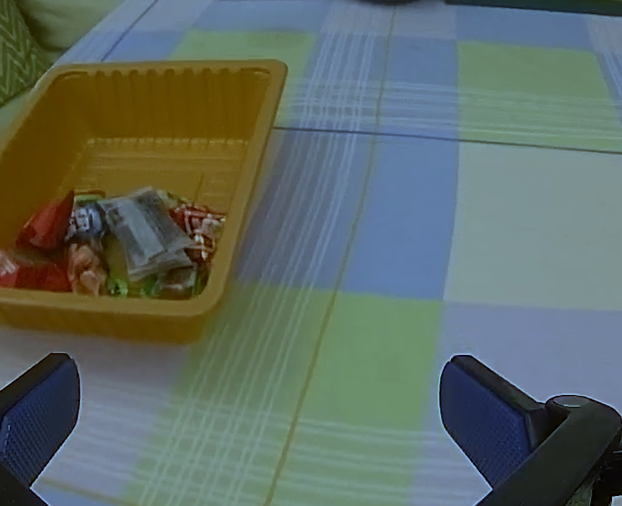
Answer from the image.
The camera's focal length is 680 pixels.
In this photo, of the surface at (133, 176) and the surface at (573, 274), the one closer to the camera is the surface at (573, 274).
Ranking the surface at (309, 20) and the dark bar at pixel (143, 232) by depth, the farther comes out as the surface at (309, 20).
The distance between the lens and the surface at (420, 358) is 41.0 centimeters.
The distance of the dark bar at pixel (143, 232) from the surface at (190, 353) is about 8.9 centimeters.
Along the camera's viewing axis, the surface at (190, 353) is 42.2 centimeters out.
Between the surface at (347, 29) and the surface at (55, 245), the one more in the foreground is the surface at (55, 245).
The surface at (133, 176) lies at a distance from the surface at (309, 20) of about 30.3 centimeters.
